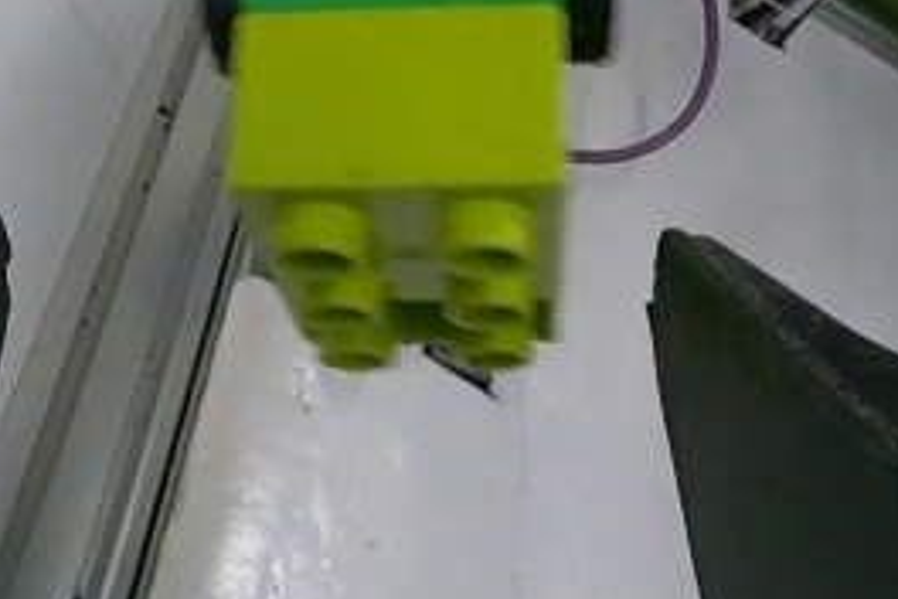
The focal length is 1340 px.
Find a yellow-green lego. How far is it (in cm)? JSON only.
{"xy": [399, 161], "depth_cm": 12.6}
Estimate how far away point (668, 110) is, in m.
0.764
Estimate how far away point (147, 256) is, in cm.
53.9
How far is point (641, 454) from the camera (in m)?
0.614
